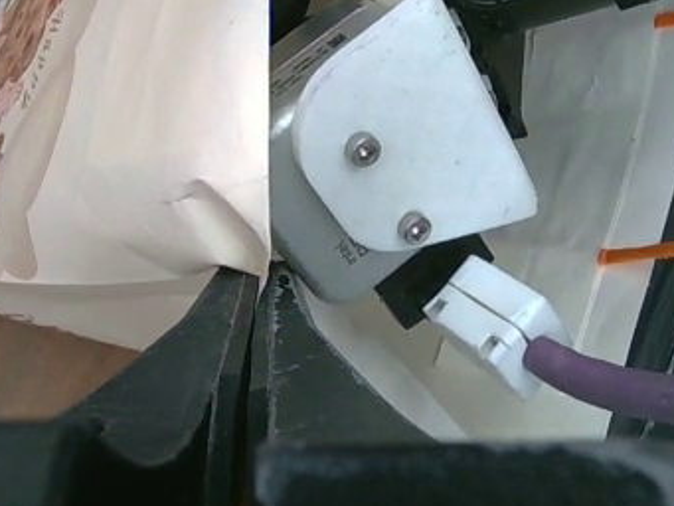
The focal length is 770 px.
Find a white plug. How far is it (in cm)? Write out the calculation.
Pixel: (491, 315)
Endpoints: (474, 357), (529, 289)
Span in the image = sqrt((529 - 474)^2 + (357 - 289)^2) = 87 px
Real span ≈ 1.5 cm
Depth = focal length * real span / span in the image = 770 * 1.5 / 87 = 13.3 cm
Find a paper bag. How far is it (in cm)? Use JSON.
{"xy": [78, 168], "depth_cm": 15.9}
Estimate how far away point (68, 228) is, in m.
0.16
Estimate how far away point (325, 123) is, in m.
0.12
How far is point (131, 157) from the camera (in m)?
0.14
